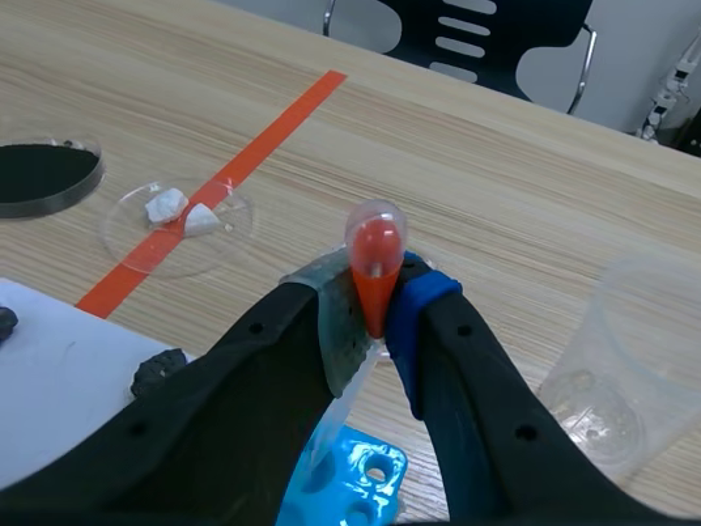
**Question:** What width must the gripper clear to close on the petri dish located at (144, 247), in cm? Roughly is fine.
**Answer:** Roughly 9 cm.

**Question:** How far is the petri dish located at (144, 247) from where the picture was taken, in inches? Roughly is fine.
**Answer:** Roughly 12 in.

